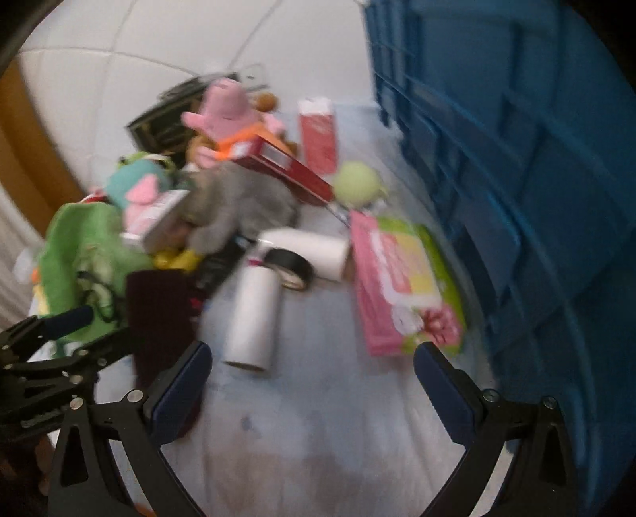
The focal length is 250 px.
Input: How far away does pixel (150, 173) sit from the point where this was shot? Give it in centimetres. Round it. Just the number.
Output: 27
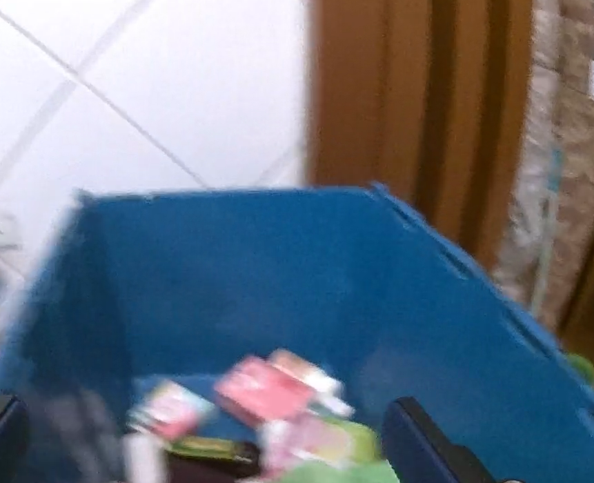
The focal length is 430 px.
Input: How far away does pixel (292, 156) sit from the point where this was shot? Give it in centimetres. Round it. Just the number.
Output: 90
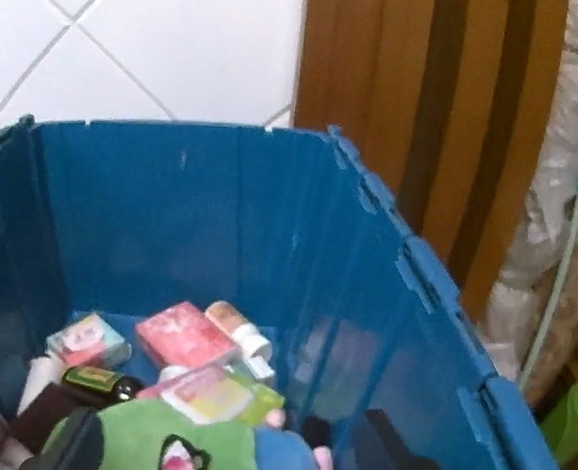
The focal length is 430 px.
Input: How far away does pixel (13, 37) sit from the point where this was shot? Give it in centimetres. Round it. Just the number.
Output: 63
